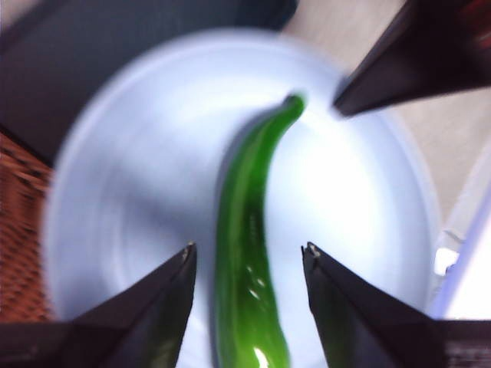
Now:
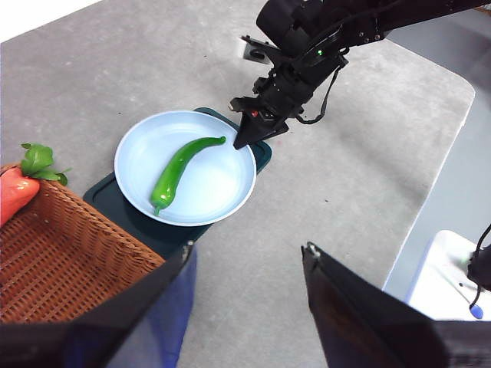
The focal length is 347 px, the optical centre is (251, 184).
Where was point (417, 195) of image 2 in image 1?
out of view
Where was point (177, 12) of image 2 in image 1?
out of view
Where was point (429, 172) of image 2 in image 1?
out of view
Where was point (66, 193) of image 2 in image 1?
out of view
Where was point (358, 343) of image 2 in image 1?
on the gripper
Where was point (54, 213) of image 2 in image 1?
out of view
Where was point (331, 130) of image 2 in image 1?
out of view
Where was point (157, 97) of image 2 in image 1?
out of view
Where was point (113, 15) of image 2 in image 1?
out of view
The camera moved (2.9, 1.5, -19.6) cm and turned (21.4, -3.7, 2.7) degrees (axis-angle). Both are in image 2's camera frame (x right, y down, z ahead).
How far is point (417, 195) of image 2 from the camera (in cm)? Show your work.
Match in image 1: out of view, so can't triangulate
Depth by eye ≈ 58.3 cm
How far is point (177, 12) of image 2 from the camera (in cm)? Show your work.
Match in image 1: out of view, so can't triangulate
Depth by eye ≈ 79.0 cm
